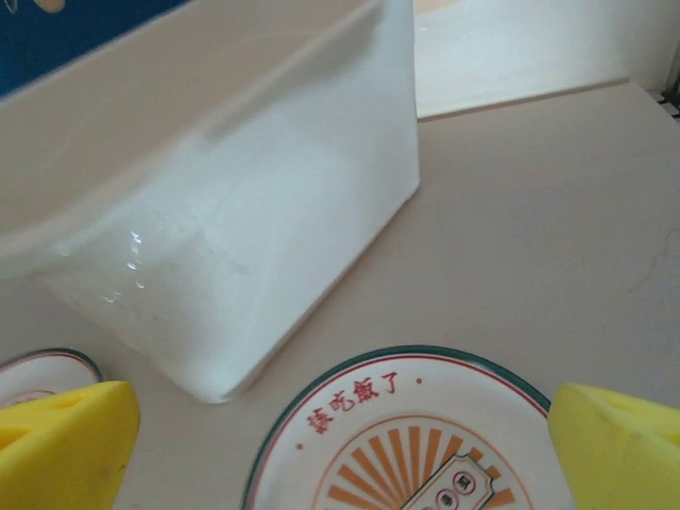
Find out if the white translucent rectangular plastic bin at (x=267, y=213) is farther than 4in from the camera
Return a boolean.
true
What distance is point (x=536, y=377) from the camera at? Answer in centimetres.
The depth is 24.7cm.
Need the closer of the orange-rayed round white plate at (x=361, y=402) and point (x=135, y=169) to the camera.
Point (x=135, y=169).
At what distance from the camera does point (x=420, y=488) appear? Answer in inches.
That's 8.6in.
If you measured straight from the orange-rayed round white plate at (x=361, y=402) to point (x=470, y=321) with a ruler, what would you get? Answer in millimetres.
My estimate is 92mm.
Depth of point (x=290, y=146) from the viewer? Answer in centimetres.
That's 23.3cm.
